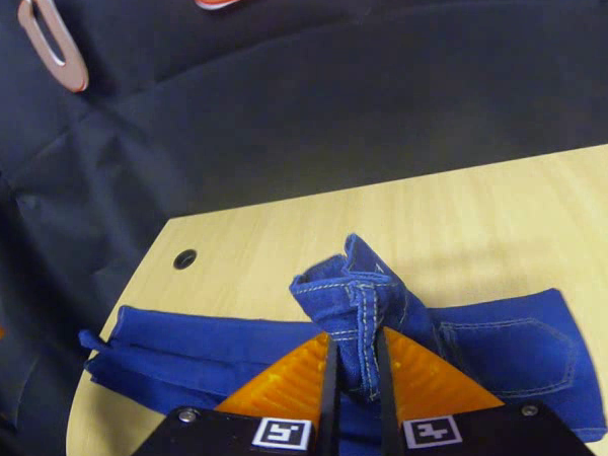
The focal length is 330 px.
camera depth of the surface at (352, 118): 398 mm.
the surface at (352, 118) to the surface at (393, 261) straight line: 218 mm.
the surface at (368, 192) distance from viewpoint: 520 mm.
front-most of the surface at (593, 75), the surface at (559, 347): The surface at (559, 347).
